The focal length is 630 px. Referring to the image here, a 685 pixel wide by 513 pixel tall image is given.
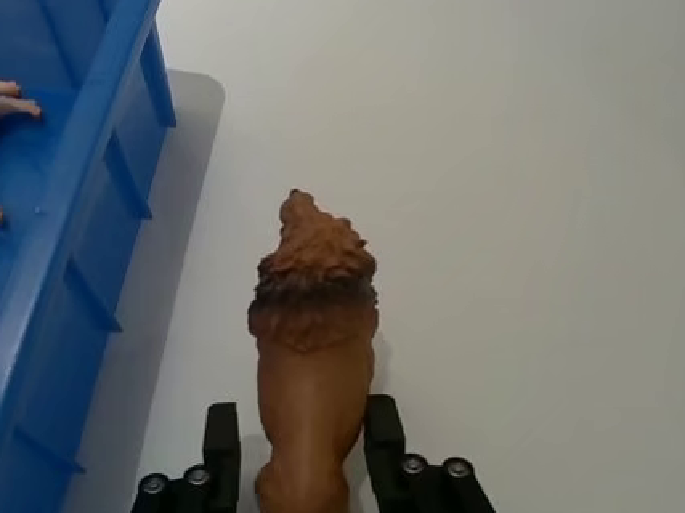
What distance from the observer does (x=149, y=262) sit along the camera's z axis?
0.224 m

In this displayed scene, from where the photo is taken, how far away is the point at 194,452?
0.191 metres

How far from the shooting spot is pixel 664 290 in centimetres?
23.2

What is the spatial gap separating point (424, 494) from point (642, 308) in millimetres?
125

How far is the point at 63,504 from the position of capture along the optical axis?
7.04 inches

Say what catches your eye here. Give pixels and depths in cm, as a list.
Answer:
- brown lion doll (313,361): 15.5 cm
- tabletop (543,119): 27.2 cm

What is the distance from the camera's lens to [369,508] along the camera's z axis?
18.7cm

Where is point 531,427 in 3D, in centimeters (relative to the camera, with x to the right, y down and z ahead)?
(5.9, 5.4, 20.3)

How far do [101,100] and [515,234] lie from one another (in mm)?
152

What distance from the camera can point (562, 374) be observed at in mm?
213

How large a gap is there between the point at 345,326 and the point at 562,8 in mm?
228

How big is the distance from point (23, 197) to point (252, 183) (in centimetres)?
8.9

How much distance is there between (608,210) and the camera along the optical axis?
24.9 cm

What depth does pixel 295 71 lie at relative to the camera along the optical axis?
279mm

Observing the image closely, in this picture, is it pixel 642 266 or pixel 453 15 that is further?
pixel 453 15

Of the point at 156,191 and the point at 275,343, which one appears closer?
the point at 275,343

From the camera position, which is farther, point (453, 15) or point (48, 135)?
point (453, 15)

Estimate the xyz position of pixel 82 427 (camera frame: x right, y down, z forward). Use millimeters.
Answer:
(-81, 54, 190)
